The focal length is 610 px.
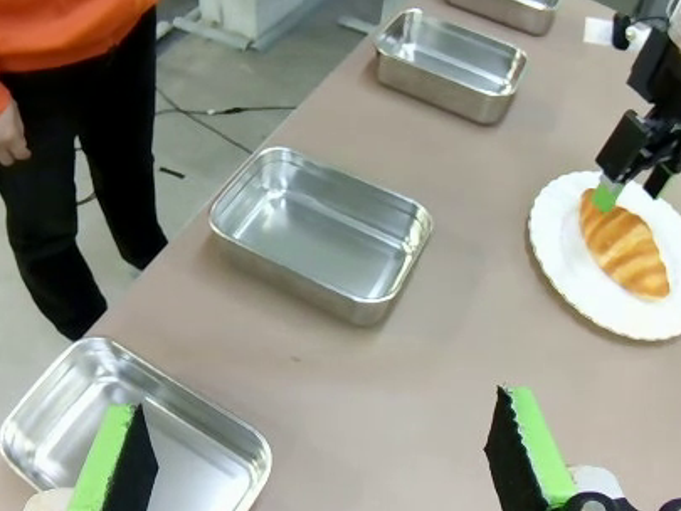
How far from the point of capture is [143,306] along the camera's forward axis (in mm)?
525

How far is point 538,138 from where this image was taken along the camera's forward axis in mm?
726

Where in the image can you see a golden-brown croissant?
[624,246]

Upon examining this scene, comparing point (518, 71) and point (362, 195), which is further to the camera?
point (518, 71)

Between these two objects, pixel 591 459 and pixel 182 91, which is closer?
pixel 591 459

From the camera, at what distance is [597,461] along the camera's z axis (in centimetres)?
48.0

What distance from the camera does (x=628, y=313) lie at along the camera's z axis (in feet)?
1.852

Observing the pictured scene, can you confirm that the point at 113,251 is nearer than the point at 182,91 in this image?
Yes

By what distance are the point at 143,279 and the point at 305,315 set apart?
0.498 ft

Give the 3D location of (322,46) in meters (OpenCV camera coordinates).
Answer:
(-0.061, -0.807, 2.261)

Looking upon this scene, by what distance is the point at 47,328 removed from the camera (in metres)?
1.458

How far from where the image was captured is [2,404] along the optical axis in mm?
1321

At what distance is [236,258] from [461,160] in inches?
11.75

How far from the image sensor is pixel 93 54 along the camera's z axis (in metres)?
0.795

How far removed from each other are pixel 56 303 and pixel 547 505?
51.98 inches

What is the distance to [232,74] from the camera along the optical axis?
2.109 meters

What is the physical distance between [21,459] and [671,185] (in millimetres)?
773

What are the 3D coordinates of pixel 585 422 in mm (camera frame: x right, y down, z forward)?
(222, 148, 502)
